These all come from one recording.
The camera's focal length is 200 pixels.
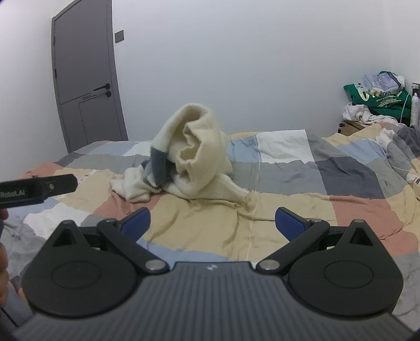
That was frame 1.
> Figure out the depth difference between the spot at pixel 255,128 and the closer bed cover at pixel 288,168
About 72.6 centimeters.
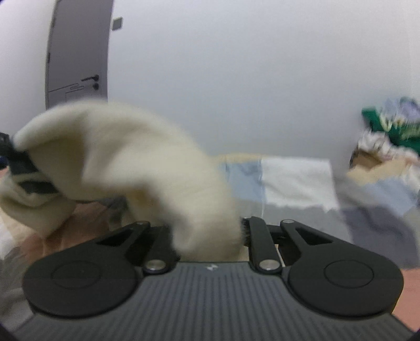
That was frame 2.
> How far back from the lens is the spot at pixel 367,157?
About 79.5 centimeters.
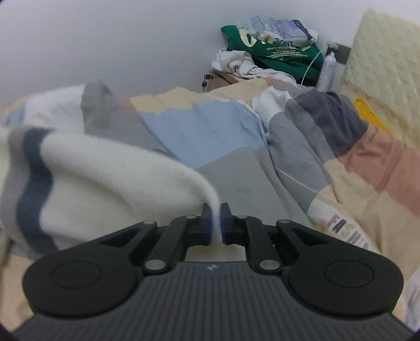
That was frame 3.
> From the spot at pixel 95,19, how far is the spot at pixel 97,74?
About 28.5 centimeters.
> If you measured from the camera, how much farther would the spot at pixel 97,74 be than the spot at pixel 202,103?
About 37.0 centimeters.
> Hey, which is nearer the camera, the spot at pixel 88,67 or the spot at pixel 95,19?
The spot at pixel 95,19.
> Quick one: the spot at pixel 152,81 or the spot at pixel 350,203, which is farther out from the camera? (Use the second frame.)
The spot at pixel 152,81.
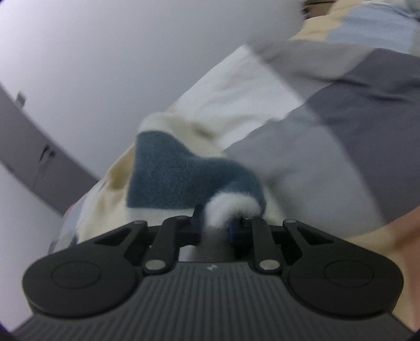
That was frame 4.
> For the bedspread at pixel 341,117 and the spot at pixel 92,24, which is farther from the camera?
The spot at pixel 92,24.
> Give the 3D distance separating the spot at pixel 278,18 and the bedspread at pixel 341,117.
About 85.5 centimeters.
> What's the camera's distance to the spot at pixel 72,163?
About 121.5 centimeters.
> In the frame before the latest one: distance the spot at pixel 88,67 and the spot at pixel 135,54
About 25.0 centimeters.
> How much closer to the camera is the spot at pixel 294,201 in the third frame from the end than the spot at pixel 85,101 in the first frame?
106.4 centimeters.
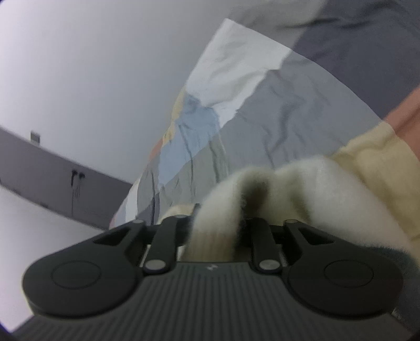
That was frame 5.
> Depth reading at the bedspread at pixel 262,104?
About 27.0 centimeters.
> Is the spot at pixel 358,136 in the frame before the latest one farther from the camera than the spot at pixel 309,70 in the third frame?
No.
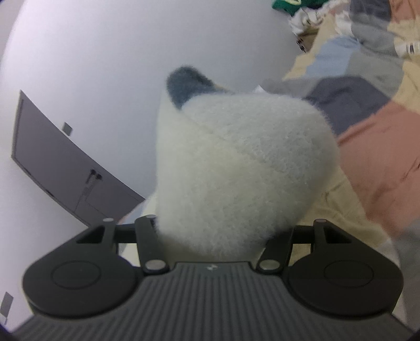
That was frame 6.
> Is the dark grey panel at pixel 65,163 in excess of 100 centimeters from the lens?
Yes.
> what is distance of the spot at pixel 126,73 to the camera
About 107.2 centimeters.
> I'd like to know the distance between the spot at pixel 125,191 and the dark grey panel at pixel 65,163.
About 68.3 centimeters.
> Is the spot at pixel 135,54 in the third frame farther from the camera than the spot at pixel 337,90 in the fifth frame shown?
Yes.
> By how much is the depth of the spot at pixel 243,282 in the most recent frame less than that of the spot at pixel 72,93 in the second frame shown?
123.0 centimeters.
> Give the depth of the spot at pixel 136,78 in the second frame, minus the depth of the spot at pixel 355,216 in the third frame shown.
95.7 centimeters.
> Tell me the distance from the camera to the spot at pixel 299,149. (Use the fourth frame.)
About 19.8 centimeters.
